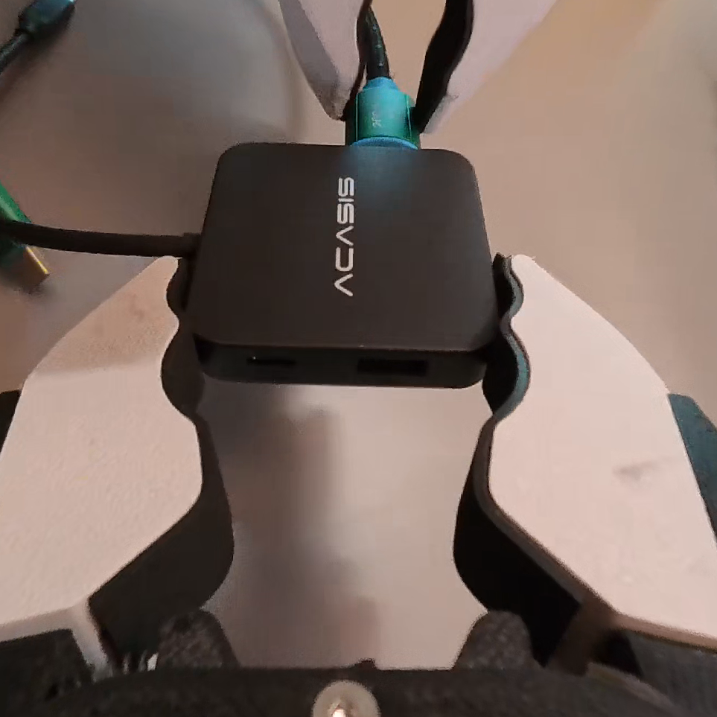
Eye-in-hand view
<question>Give the depth of the flat black square switch box at (345,252) relative to the camera. (Unit: cm)</question>
<answer>about 12.1cm</answer>
<question>Checking: how far is the pale beige tabletop at (636,205) from my camera right now (cm)?</question>
<answer>about 29.1cm</answer>
<question>What's the camera's distance to the surface at (145,631) (cm)?</question>
<answer>about 7.1cm</answer>
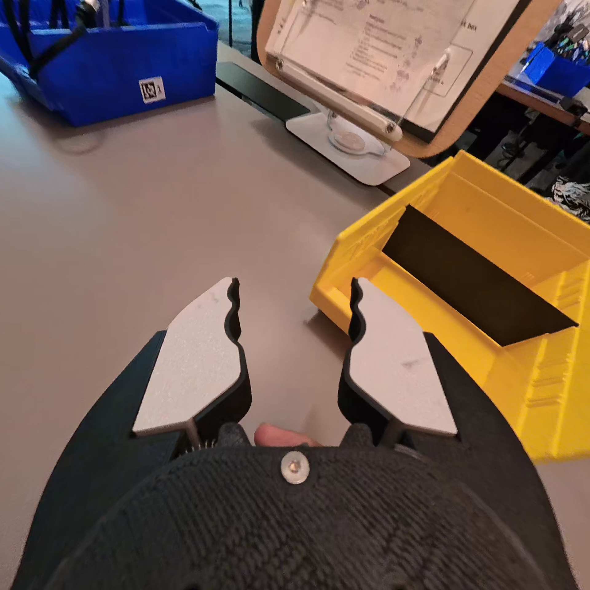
<question>Give the depth of the grey table at (143,223) relative to the camera. (Unit: cm)</question>
<answer>about 29.5cm</answer>
<question>Checking: how far is the blue bin at (127,64) from my camera right now (cm)?</question>
<answer>about 35.3cm</answer>
<question>What's the camera's distance to the wooden document stand at (367,64) (cm)?</question>
<answer>about 32.4cm</answer>
